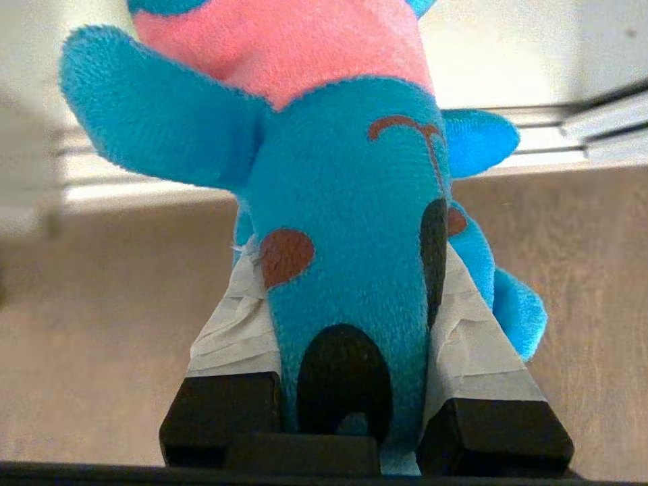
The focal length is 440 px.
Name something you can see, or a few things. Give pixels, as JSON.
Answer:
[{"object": "blue plush toy", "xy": [341, 169]}]

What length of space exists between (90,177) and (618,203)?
2.880 feet

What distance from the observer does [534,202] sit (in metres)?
0.792

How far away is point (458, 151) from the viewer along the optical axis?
15.3 cm

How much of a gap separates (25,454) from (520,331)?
0.748 m

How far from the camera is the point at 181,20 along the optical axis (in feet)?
0.391

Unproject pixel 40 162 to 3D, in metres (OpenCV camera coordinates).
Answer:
(-0.340, -0.097, 0.503)

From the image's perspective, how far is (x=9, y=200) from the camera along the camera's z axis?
0.408m

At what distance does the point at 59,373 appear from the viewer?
0.627 meters

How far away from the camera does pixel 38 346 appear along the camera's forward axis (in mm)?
619

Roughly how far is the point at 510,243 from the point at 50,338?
2.518 feet

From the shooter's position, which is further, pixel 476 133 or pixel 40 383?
pixel 40 383

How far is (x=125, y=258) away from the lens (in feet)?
2.137

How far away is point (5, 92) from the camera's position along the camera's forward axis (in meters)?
0.416

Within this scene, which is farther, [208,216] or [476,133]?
[208,216]

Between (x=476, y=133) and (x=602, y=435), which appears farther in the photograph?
(x=602, y=435)

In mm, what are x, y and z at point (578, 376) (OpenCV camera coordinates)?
(451, 237, 789)

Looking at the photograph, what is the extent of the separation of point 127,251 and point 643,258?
89.7 cm
